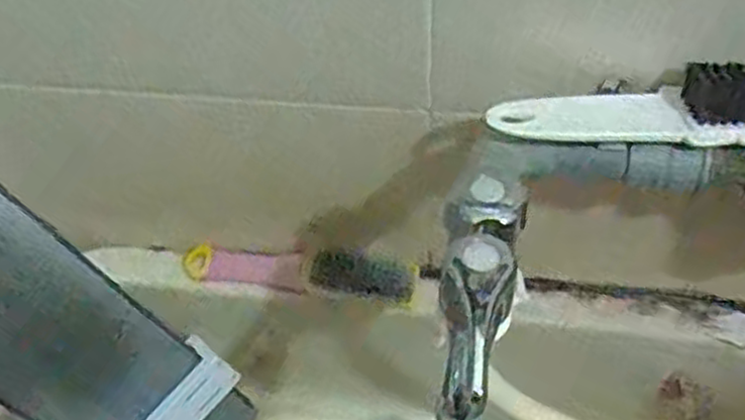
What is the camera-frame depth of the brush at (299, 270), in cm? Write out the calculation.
Edge pixels: (183, 256), (417, 282)
Physical size across the view ≈ 18.1 cm
Size in the image = √((417 - 183)² + (282 - 256)²) = 235 px
Focal length ≈ 760 px
Depth = focal length · physical size / size in the image = 760 · 18.1 / 235 = 58.5 cm
